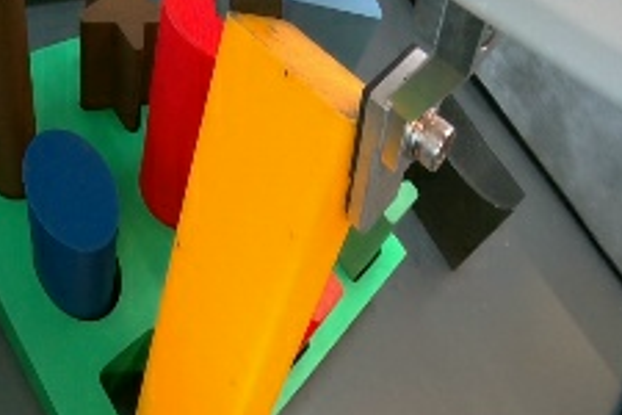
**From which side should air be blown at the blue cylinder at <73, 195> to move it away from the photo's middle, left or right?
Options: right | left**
right

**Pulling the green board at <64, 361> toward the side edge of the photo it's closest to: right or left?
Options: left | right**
left

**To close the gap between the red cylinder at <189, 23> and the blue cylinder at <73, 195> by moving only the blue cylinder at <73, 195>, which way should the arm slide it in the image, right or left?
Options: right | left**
right

